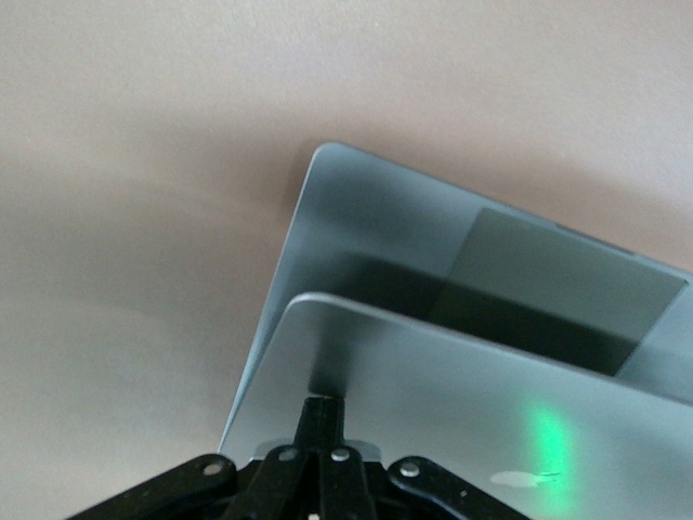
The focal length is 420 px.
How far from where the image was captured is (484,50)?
0.586 feet

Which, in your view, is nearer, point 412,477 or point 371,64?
point 412,477

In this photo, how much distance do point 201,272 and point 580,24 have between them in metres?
0.21

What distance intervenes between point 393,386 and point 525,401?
2.21 inches

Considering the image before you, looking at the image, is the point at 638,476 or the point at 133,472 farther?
the point at 133,472

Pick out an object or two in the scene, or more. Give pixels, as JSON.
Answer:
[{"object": "laptop", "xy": [455, 325]}]

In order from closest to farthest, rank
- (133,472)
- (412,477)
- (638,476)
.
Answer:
(412,477), (638,476), (133,472)

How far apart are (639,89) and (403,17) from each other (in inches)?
4.50

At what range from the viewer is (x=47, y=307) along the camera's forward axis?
0.705ft

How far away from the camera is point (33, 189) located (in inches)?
7.44

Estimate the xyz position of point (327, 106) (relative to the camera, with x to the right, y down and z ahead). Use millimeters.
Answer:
(-10, -69, 184)

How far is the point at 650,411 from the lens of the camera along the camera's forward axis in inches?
6.93

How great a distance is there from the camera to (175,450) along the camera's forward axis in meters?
0.27

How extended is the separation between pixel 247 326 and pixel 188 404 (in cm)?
6.7

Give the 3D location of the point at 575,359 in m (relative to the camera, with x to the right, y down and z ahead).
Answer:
(0.136, 0.057, 0.251)

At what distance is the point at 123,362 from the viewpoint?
0.23 metres

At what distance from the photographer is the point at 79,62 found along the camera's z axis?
0.17 meters

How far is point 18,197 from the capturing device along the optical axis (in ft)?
0.62
